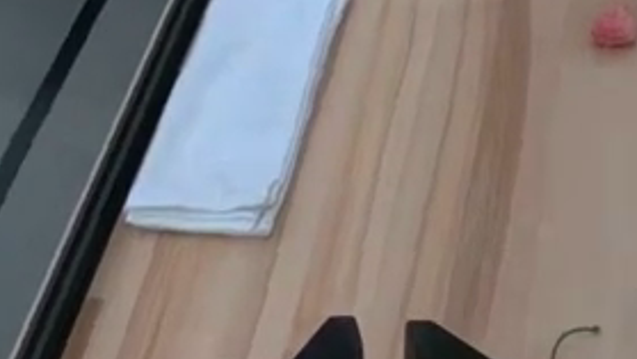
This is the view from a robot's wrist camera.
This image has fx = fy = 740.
Q: Is the separation between the point at (76, 161) and the camera under 100 cm? Reply YES or NO.
A: NO
Q: Is the separation between the point at (450, 115) and the camera under 70 cm? Reply YES or NO.
A: YES
Q: Is the separation between the point at (240, 181) and the camera under 21 cm? Reply YES or NO.
A: NO
Q: Is the separation between the point at (101, 19) and the camera under 120 cm? Reply YES or NO.
A: NO
Q: Is the separation between the point at (83, 72) and the camera under 97 cm? Reply YES or NO.
A: NO
Q: Is the separation between the point at (211, 177) and the camera under 100 cm? Reply YES or NO.
A: YES
